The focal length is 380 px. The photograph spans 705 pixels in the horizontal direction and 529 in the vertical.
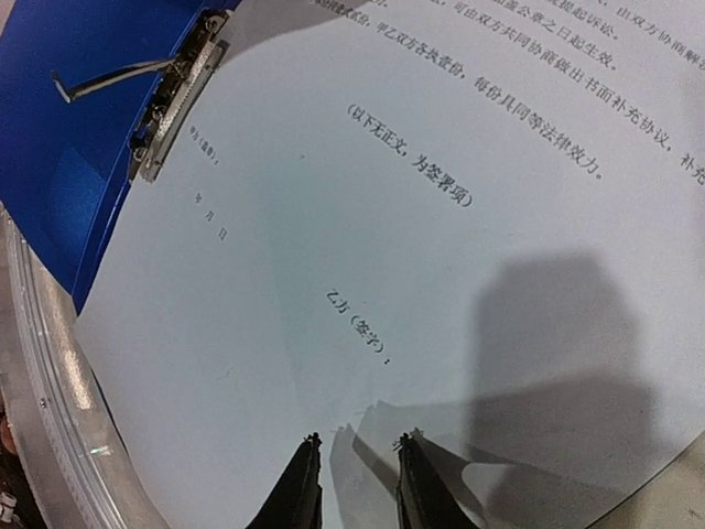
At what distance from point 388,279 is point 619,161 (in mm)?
66

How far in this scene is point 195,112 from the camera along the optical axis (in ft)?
0.47

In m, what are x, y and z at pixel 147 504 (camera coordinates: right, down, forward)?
(-0.128, 0.149, 0.174)

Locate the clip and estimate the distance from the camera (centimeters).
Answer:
[177, 94], 14.4 centimeters

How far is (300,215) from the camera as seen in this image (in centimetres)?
11.5

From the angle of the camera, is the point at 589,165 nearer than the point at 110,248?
Yes

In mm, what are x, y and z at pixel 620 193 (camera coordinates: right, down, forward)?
(61, -16, 70)

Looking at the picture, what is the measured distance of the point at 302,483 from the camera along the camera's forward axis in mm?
70

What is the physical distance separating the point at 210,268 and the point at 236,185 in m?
0.03

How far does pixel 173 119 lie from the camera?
0.15 meters

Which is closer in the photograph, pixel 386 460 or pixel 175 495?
pixel 386 460

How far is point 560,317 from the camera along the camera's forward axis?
7.7 cm

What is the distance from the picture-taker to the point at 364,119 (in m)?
0.10

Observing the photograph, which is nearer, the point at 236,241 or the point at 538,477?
the point at 538,477

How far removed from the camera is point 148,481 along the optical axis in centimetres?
16.9

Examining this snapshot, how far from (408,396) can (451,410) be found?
0.01m

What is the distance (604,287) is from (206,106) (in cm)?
15.4

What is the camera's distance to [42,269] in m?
0.27

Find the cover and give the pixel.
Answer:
[66,143]
